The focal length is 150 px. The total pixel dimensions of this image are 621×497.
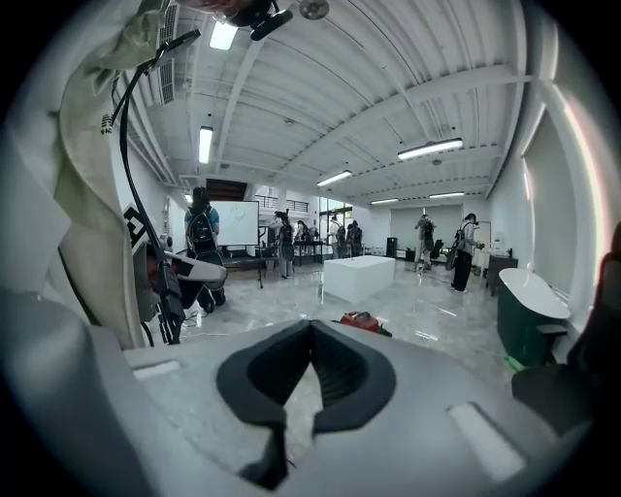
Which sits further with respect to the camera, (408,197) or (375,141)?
(408,197)

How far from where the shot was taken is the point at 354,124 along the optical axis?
183.4 cm

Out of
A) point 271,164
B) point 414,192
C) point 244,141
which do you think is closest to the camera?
point 244,141

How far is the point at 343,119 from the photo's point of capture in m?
1.92

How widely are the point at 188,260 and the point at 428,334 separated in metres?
1.98

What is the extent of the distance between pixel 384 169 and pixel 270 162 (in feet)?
9.94

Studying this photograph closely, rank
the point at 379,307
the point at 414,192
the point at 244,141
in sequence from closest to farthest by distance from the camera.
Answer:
the point at 379,307, the point at 244,141, the point at 414,192

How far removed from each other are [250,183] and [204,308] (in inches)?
156.24

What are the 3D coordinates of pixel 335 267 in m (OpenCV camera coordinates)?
(0.368, 0.317, 2.425)

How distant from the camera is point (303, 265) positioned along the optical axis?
494.9 cm

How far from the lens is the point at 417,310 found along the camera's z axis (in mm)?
1759

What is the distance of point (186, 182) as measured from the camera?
10.588ft

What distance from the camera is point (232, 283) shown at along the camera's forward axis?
2862 millimetres

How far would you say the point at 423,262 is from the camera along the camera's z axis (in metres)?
4.17

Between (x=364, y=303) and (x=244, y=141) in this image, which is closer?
(x=364, y=303)

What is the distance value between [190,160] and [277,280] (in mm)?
3615

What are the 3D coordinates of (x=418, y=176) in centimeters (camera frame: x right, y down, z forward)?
(317.9, -219.1, 358.3)

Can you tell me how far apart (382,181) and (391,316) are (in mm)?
4306

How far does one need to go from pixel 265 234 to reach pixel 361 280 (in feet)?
12.07

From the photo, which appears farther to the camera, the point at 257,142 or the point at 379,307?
the point at 257,142

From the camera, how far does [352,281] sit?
7.026ft

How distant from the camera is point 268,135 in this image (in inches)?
90.61

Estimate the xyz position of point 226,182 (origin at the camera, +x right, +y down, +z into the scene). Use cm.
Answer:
(-275.8, -212.0, 400.8)
